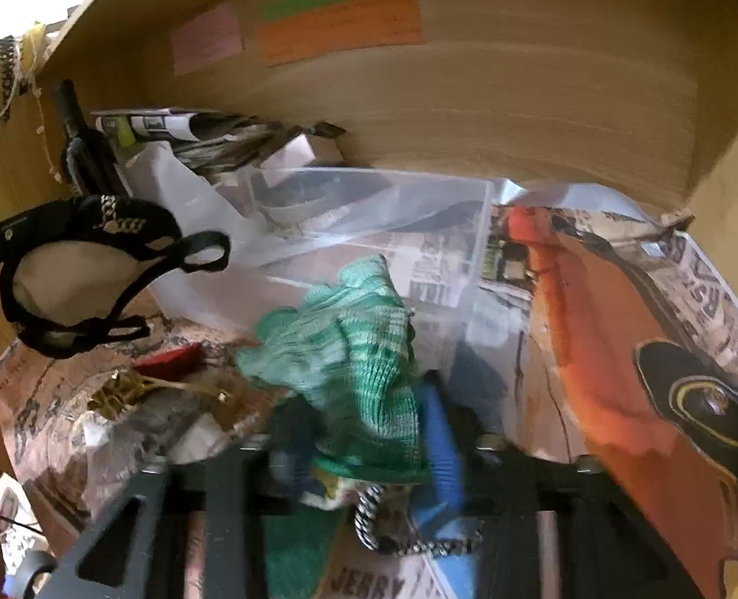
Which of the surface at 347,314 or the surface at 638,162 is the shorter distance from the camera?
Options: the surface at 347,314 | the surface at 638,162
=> the surface at 347,314
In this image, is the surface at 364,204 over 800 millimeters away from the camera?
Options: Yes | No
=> No
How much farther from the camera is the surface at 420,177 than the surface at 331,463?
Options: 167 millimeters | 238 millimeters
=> 167 millimeters
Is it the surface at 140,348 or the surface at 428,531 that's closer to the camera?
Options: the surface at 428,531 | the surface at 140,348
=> the surface at 428,531
